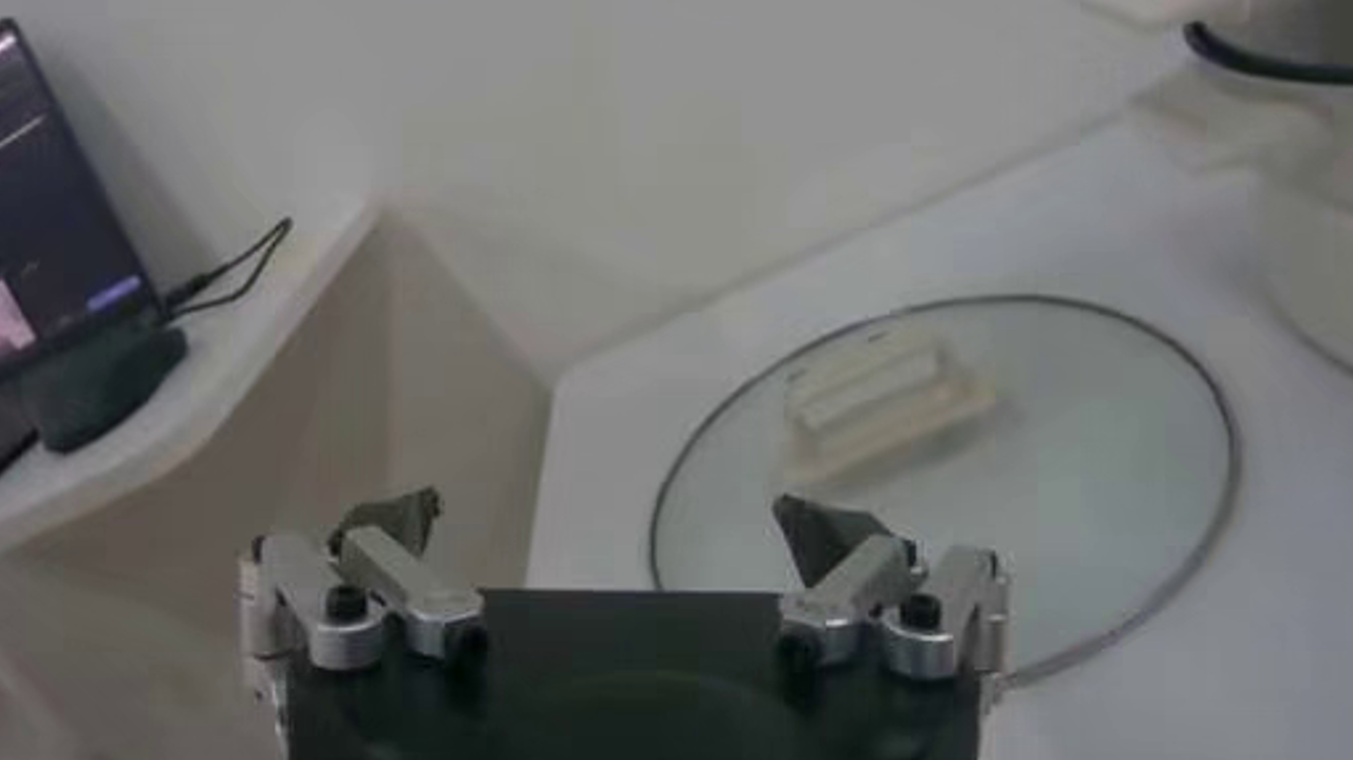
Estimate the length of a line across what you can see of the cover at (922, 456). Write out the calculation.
Real span: about 27.6 cm
Edge pixels: (719, 404), (1219, 534)
Apparent span = sqrt((1219 - 719)^2 + (534 - 404)^2) = 517 px
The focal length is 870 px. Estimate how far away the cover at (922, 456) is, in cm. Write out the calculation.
Depth = focal length * real span / apparent span = 870 * 27.6 / 517 = 46.4 cm
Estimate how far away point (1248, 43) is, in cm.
31.8
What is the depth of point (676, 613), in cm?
16.9
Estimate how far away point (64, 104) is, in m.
0.70
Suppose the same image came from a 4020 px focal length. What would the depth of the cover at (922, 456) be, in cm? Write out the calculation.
Depth = focal length * real span / apparent span = 4020 * 27.6 / 517 = 214.6 cm
